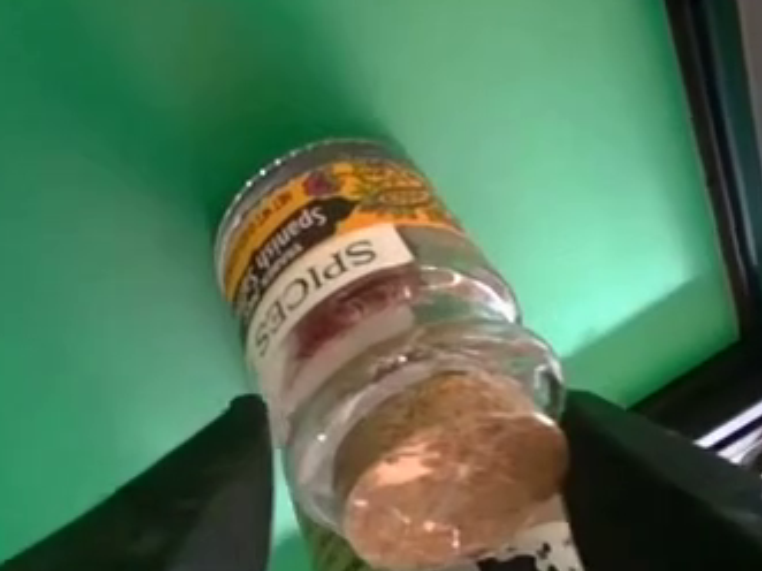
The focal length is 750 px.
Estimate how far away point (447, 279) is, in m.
0.103
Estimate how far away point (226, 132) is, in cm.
12.4
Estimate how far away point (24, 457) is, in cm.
15.5
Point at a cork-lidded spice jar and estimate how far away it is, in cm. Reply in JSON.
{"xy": [371, 346], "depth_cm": 9.7}
